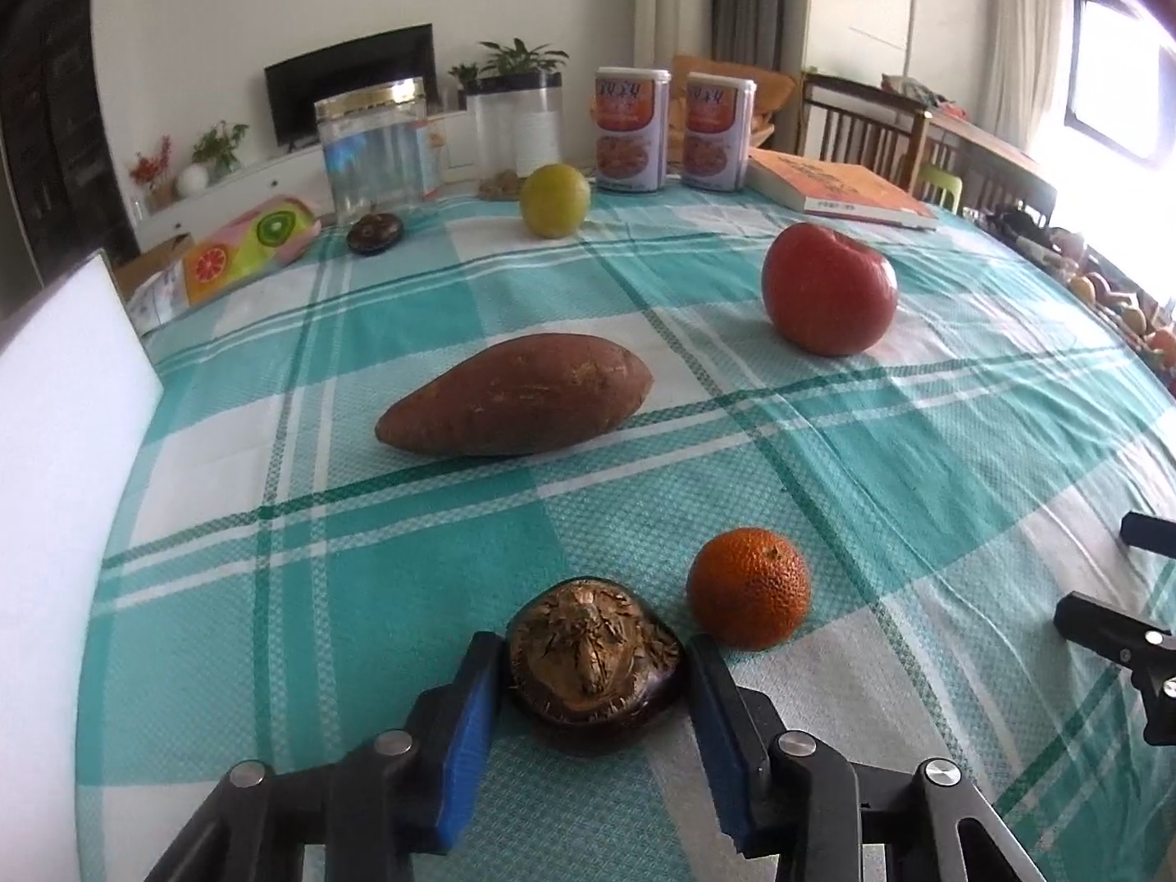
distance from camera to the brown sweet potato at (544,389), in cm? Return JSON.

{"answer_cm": 14.9}

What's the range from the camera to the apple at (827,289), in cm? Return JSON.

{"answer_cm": 18.6}

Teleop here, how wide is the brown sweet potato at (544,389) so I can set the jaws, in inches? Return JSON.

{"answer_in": 1.4}

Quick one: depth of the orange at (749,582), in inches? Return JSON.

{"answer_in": 4.5}

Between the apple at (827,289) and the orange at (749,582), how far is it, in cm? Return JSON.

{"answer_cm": 14.9}

